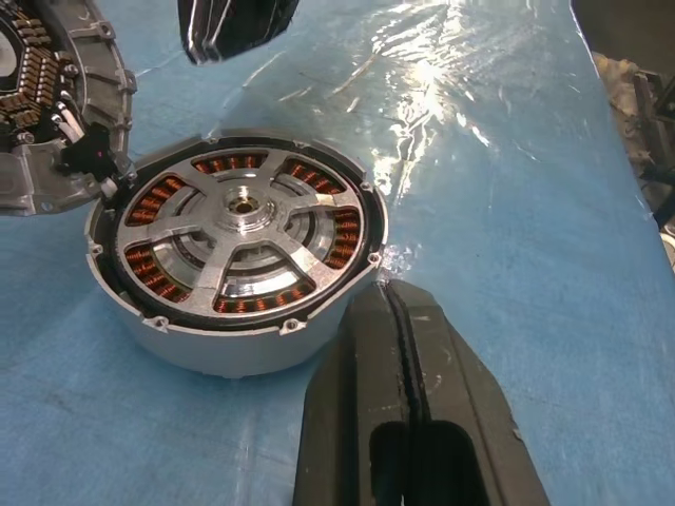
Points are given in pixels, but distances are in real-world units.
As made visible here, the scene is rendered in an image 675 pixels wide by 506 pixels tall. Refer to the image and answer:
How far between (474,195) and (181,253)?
0.444 ft

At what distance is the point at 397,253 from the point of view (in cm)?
16.7

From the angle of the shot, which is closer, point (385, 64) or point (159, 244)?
point (159, 244)

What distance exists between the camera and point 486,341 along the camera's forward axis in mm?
143

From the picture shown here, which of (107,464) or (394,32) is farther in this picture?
(394,32)

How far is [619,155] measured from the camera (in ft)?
0.764

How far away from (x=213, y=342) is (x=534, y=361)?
10.5 centimetres

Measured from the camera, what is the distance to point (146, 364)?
12.8 centimetres

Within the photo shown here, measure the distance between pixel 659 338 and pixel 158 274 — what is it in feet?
0.575

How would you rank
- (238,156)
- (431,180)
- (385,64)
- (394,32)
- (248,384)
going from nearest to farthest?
(248,384) → (238,156) → (431,180) → (385,64) → (394,32)

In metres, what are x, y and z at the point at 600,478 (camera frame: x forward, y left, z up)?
(0.117, -0.074, -0.064)

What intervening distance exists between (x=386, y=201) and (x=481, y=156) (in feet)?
0.221

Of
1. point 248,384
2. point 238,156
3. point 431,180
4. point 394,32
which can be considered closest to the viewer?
point 248,384

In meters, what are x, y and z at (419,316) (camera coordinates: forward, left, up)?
(0.077, -0.015, -0.011)

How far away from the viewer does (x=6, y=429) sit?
0.369 ft

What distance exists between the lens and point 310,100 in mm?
241

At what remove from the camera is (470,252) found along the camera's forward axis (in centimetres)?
17.1

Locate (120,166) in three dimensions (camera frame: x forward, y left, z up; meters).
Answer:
(0.134, 0.072, 0.029)

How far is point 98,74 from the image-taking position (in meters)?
0.131

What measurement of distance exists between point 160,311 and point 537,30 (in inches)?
15.49

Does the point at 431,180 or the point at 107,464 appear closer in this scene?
the point at 107,464

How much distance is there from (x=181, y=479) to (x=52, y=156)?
0.322ft

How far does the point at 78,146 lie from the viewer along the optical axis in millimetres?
122
